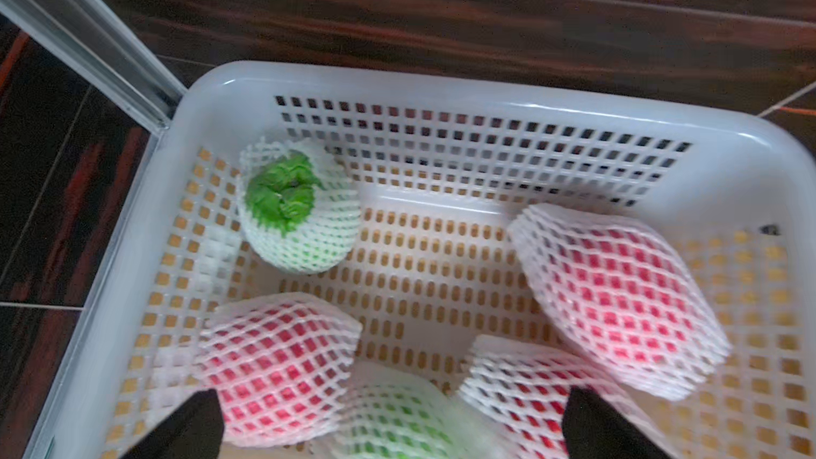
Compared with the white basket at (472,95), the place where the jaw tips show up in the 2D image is lower.
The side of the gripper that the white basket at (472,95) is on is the right.
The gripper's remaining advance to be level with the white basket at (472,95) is 14.2 cm.
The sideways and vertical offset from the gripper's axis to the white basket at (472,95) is 4.8 cm to the right and 4.8 cm up.
